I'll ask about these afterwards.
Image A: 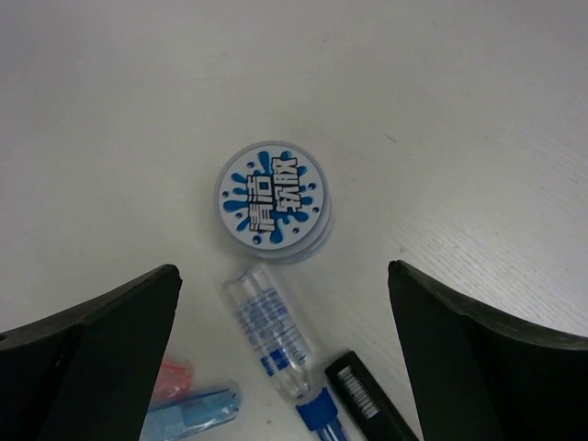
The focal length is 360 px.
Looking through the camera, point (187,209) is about 27.3 cm away.
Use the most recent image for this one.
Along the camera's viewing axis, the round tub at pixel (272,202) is 19.6 cm out.
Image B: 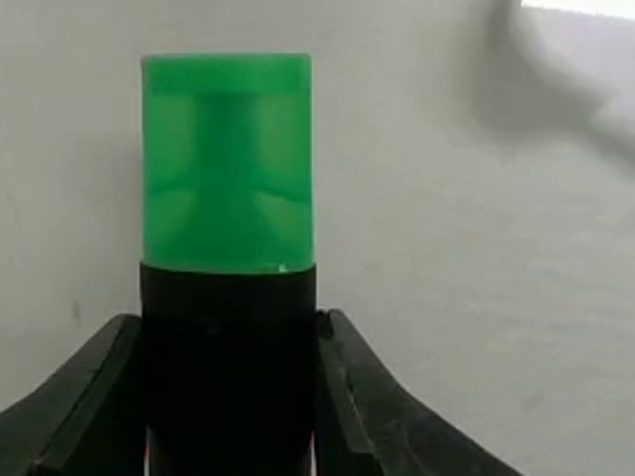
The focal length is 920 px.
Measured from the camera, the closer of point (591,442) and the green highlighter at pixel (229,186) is the green highlighter at pixel (229,186).
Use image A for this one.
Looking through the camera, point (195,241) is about 26.8 cm away.
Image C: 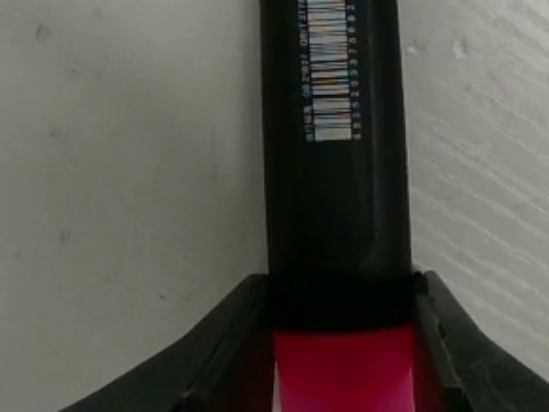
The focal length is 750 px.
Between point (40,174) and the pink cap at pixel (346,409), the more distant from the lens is point (40,174).
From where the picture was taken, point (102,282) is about 15.9 cm away.
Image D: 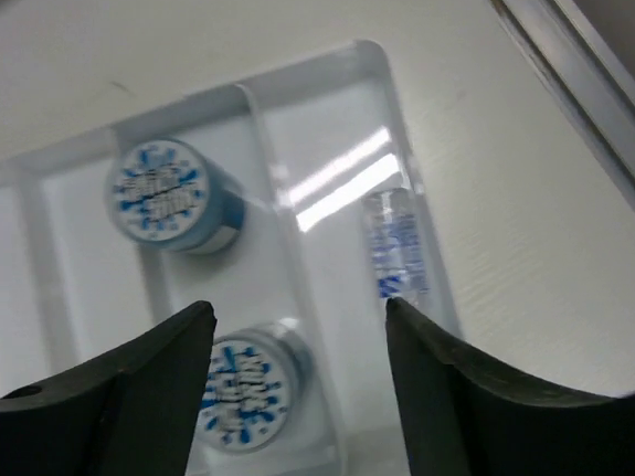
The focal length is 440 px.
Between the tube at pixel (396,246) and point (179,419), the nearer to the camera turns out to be point (179,419).
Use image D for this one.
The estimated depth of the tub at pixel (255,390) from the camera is 23.1 cm.
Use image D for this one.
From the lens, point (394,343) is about 13.6 cm away.
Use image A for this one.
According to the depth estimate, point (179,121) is 28.6 cm from the camera.
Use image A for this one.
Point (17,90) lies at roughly 31.1 cm from the camera.
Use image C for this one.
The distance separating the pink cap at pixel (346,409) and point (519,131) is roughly 6.3 cm.
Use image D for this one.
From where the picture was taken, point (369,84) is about 31.7 cm away.
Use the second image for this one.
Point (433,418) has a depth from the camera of 9.9 cm.
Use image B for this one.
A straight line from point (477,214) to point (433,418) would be 10.8 cm long.
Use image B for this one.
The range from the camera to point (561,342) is 20.2 cm.
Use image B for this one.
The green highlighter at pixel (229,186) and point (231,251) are 0.9 cm apart.
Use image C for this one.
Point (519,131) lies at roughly 14.3 cm from the camera.
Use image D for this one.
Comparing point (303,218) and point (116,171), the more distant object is point (303,218).
